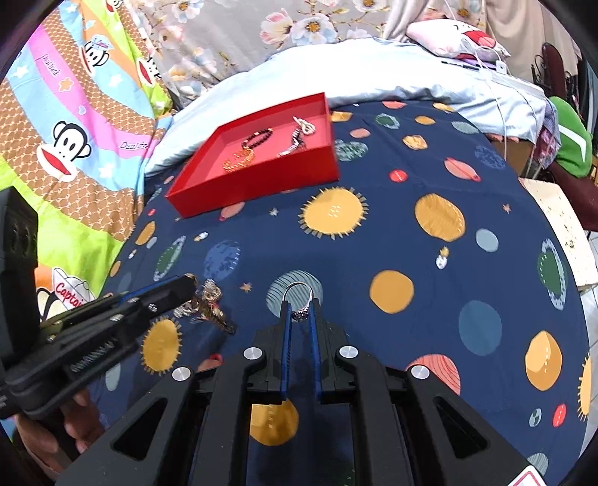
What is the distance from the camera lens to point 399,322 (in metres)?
0.153

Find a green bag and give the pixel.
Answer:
(572,146)

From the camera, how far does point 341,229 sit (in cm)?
22.0

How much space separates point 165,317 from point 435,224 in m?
0.302

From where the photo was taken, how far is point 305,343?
16.9cm

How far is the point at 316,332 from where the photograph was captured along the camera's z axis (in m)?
0.090

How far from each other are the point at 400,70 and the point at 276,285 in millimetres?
630

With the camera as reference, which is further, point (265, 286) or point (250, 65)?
point (250, 65)

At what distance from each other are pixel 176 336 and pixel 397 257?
0.230 m

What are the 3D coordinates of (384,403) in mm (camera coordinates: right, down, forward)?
(23, 41, 50)

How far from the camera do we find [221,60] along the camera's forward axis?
849 millimetres

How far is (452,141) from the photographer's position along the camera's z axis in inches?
9.88

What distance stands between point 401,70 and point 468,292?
596mm

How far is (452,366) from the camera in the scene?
0.120 meters

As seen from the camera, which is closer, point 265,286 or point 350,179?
point 265,286

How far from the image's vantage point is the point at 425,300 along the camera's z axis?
0.155 metres

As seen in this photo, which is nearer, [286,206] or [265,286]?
[265,286]

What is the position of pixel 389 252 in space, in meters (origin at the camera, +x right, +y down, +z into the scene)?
(0.077, 0.000, 0.189)

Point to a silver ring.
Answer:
(301, 301)
